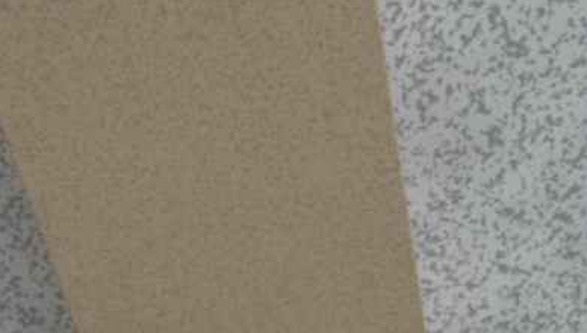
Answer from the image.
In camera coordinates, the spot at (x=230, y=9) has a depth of 17.4 cm.
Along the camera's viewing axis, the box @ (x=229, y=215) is 19.1 cm out.
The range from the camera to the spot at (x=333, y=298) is 20.3 cm.
